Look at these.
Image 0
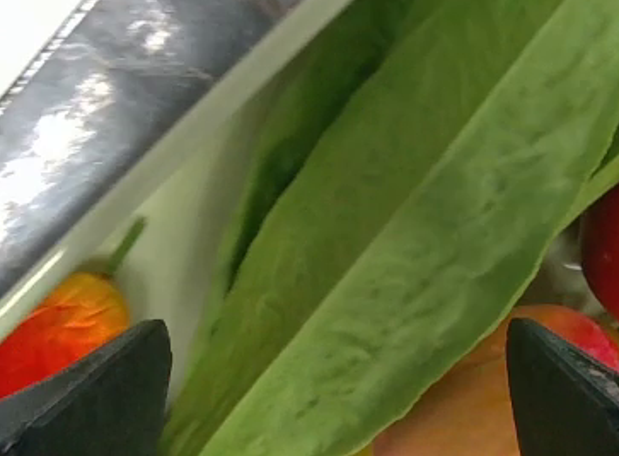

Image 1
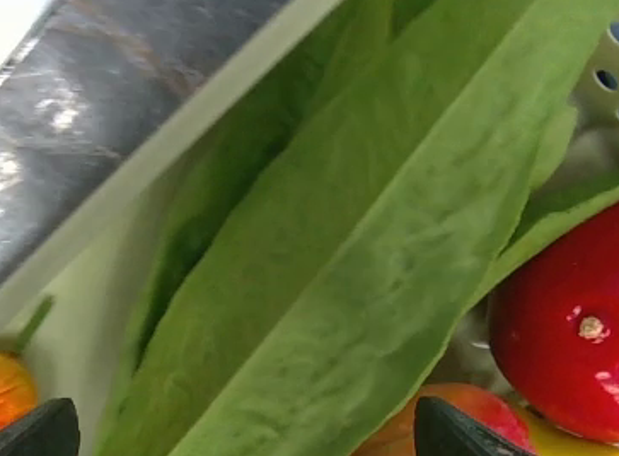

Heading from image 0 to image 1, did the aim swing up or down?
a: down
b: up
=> b: up
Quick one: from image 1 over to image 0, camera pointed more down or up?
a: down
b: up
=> a: down
